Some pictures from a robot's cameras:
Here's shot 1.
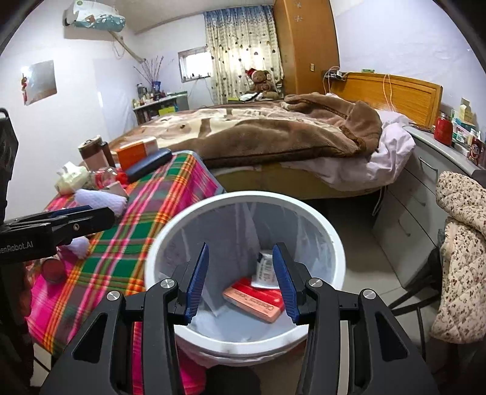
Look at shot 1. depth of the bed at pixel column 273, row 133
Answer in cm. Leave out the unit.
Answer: 66.2
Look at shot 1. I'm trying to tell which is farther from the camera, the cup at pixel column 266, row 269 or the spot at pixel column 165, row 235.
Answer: cup at pixel column 266, row 269
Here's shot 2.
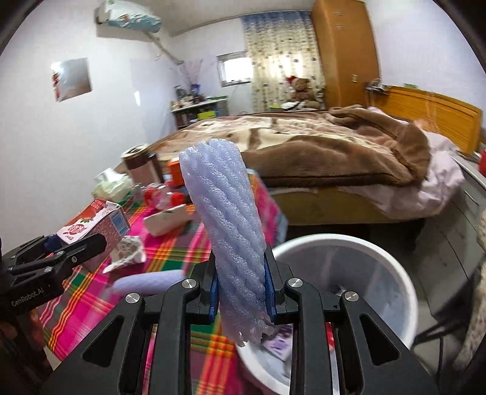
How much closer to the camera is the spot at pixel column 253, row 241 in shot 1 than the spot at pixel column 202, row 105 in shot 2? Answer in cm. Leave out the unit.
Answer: 194.6
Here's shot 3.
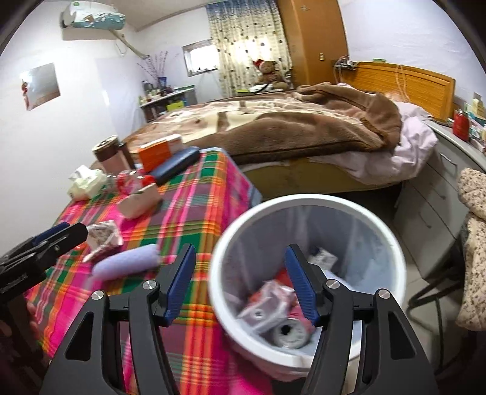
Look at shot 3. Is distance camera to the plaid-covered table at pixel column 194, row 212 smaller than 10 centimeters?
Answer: No
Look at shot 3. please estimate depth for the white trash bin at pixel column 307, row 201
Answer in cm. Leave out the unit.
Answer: 27.9
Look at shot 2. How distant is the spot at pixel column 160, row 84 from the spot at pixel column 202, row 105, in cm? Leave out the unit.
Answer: 67.9
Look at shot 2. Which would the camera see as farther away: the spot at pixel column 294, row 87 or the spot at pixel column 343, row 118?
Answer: spot at pixel column 294, row 87
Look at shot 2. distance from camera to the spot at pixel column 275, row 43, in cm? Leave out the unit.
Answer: 184.3
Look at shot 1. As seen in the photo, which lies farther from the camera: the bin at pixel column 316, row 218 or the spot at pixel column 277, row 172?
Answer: spot at pixel column 277, row 172
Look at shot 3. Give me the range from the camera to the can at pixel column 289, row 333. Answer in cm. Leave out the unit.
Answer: 18.8
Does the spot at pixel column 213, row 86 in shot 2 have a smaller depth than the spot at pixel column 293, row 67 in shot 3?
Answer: No
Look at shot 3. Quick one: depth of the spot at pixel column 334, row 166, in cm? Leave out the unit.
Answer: 60.7
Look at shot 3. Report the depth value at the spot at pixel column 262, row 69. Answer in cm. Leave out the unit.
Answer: 207.0
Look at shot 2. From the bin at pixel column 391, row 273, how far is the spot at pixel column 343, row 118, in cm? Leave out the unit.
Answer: 127.4
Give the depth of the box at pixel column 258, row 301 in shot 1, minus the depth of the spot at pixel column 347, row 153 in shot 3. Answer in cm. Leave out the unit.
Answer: -27.9
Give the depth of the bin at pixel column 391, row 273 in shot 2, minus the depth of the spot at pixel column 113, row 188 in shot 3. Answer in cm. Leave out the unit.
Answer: -20.2
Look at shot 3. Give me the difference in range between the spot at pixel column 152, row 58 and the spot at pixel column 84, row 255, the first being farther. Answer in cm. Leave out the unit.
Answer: 172.8
